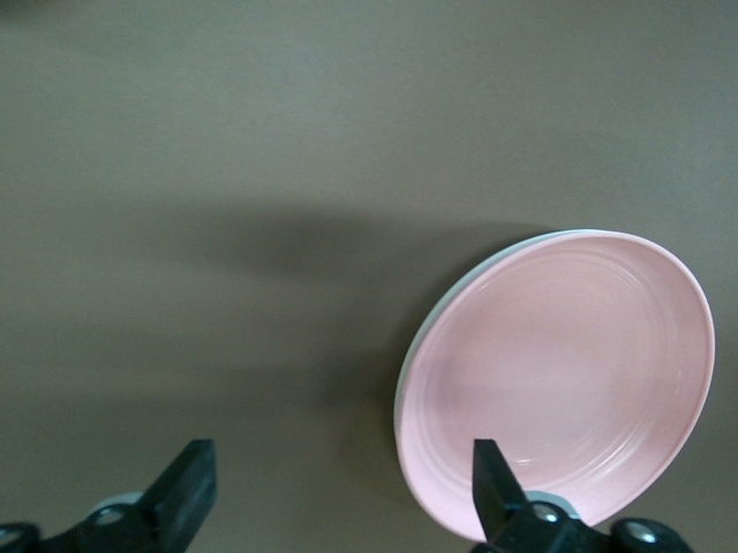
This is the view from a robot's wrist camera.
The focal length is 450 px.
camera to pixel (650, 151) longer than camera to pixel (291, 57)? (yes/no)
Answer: yes
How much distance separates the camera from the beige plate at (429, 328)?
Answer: 24.0 cm from the camera.
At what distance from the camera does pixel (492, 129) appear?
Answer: Somewhere near 23.8 cm.
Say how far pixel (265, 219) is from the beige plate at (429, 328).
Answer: Around 10.3 cm, point to point.
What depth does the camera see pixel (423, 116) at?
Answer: Estimated at 23.0 cm.
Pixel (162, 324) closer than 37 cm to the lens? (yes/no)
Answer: yes
